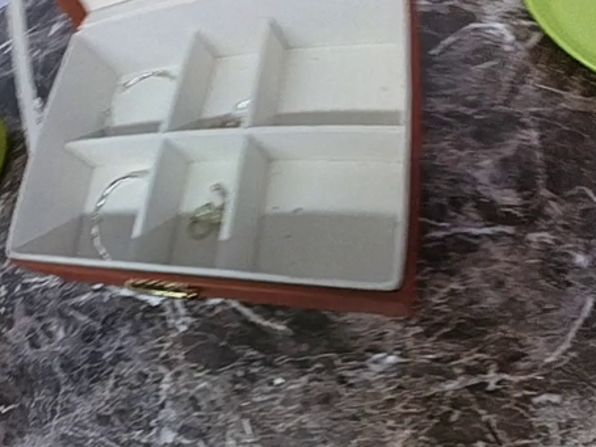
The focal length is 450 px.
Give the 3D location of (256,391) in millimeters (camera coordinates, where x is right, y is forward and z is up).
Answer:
(-22, 229, -90)

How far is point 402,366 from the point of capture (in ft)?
0.700

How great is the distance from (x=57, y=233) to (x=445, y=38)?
0.280 meters

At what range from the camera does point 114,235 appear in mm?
279

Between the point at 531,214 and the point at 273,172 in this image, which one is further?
the point at 273,172

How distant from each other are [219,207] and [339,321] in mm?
95

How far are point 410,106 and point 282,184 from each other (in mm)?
89

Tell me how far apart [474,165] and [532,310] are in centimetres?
8.3

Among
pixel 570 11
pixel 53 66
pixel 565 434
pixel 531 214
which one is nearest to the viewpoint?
pixel 565 434

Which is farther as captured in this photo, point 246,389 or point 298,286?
point 246,389

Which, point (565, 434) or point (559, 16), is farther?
point (559, 16)

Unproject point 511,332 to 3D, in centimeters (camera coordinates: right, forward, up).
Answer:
(10.7, 20.4, -5.2)

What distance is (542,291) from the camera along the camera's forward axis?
0.672 feet

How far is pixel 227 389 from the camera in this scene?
9.21 inches

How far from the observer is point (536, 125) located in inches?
9.07

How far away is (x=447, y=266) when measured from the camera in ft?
0.731

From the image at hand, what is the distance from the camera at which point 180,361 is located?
0.246 metres

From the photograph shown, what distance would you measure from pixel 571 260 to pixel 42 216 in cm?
30.8

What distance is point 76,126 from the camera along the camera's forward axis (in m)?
0.282

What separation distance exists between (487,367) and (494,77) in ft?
0.544

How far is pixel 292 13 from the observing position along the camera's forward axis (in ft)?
0.833

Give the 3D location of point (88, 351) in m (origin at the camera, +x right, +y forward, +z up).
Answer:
(-0.138, 0.266, -0.084)

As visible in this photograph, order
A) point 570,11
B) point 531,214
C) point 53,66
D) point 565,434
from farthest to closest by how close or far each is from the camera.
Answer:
point 53,66, point 570,11, point 531,214, point 565,434
